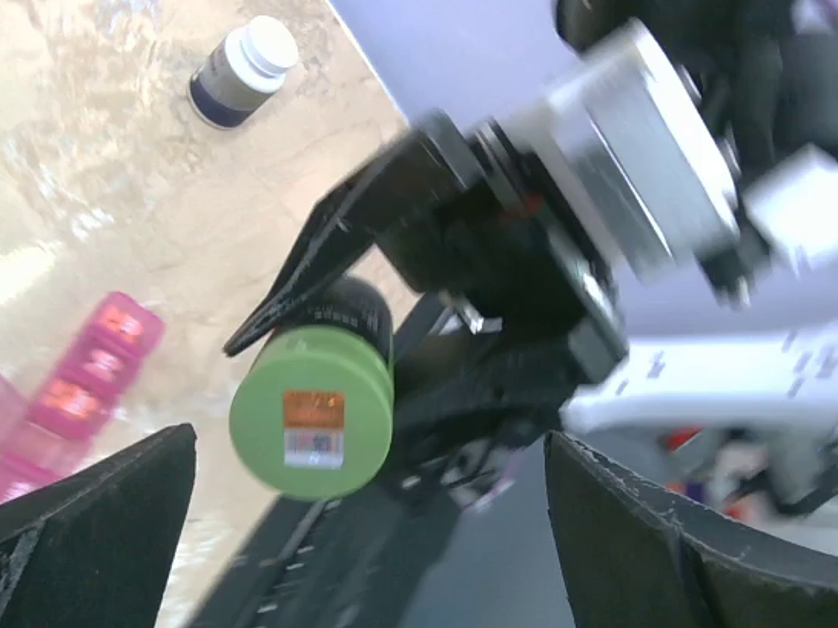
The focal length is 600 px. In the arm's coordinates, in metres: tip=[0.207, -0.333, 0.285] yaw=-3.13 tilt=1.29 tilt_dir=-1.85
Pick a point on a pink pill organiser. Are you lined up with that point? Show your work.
Pink pill organiser: at (40, 438)
Going straight down, the gripper lands at: (260, 456)
Offset right in the picture ≈ -0.001 m
Offset up in the picture ≈ 0.031 m
Picture right, in the arm's axes = (cos(yaw), sin(yaw)) = (cos(-3.13), sin(-3.13)) = (-1.000, -0.012)
Picture up, in the arm's axes = (-sin(yaw), cos(yaw)) = (0.012, -1.000)
Move = offset right * picture right + offset up * picture up = -0.001 * (-1.000, -0.012) + 0.031 * (0.012, -1.000) = (0.001, -0.031) m
Target = tip + move = (0.207, -0.333) + (0.001, -0.031) = (0.208, -0.364) m
Distance to move = sqrt(0.001^2 + (-0.031)^2) = 0.031 m
Lined up (within 0.02 m)? 0.031 >= 0.02, so no
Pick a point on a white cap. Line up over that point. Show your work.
White cap: at (269, 43)
Going straight down, the gripper lands at: (260, 456)
Offset right in the picture ≈ 0.072 m
Offset up in the picture ≈ 0.309 m
Picture right, in the arm's axes = (cos(yaw), sin(yaw)) = (cos(-3.13), sin(-3.13)) = (-1.000, -0.012)
Picture up, in the arm's axes = (-sin(yaw), cos(yaw)) = (0.012, -1.000)
Move = offset right * picture right + offset up * picture up = 0.072 * (-1.000, -0.012) + 0.309 * (0.012, -1.000) = (-0.068, -0.310) m
Target = tip + move = (0.207, -0.333) + (-0.068, -0.310) = (0.139, -0.643) m
Distance to move = sqrt((-0.068)^2 + (-0.310)^2) = 0.317 m
Lined up already (within 0.02 m)? 0.317 >= 0.02, so no
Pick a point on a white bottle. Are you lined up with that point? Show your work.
White bottle: at (241, 74)
Going straight down, the gripper lands at: (260, 456)
Offset right in the picture ≈ 0.065 m (measured in the arm's xy plane; from this camera angle, the point appears left of the landing spot)
Offset up in the picture ≈ 0.292 m
Picture right, in the arm's axes = (cos(yaw), sin(yaw)) = (cos(-3.13), sin(-3.13)) = (-1.000, -0.012)
Picture up, in the arm's axes = (-sin(yaw), cos(yaw)) = (0.012, -1.000)
Move = offset right * picture right + offset up * picture up = 0.065 * (-1.000, -0.012) + 0.292 * (0.012, -1.000) = (-0.061, -0.293) m
Target = tip + move = (0.207, -0.333) + (-0.061, -0.293) = (0.146, -0.626) m
Distance to move = sqrt((-0.061)^2 + (-0.293)^2) = 0.299 m
Lined up (within 0.02 m)? 0.299 >= 0.02, so no
